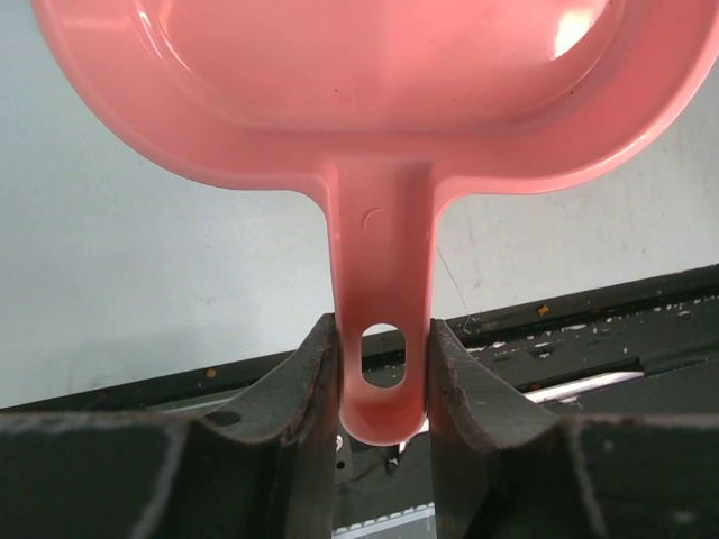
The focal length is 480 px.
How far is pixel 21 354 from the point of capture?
32.8cm

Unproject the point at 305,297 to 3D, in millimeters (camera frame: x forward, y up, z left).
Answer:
(362, -20, 40)

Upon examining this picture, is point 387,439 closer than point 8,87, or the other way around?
point 387,439

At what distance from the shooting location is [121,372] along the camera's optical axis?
1.115 ft

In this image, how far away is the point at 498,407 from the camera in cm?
8.0

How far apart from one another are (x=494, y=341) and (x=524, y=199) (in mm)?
122

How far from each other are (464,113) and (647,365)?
0.403 metres

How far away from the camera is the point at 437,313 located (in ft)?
1.259

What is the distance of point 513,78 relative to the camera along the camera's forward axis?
12.0cm

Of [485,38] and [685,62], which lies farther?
[485,38]

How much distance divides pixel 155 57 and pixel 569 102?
10.3 centimetres

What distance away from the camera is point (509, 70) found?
0.392 feet

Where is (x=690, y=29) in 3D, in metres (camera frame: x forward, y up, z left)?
(0.096, 0.051, -0.070)

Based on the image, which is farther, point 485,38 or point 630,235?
point 630,235

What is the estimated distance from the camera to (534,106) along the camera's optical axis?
121mm

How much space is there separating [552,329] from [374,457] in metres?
0.183

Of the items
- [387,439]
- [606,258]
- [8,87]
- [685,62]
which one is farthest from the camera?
[606,258]

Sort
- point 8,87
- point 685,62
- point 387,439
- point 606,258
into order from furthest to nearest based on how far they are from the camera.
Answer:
1. point 606,258
2. point 8,87
3. point 387,439
4. point 685,62

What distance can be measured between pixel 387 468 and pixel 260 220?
0.212 metres

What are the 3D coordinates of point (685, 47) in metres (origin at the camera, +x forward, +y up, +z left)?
(0.097, 0.047, -0.069)

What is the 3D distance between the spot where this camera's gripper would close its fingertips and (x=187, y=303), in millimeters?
236

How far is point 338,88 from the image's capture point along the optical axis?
12.6 cm

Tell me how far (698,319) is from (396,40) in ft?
1.492

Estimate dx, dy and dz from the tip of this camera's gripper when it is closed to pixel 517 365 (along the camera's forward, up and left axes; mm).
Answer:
(249, -63, -123)

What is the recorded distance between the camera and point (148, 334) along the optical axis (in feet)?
1.123

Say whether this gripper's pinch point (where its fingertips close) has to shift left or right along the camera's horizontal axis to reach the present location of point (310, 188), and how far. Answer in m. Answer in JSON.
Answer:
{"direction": "left", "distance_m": 0.021}

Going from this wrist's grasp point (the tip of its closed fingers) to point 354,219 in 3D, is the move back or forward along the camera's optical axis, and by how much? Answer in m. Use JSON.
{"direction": "back", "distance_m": 0.029}
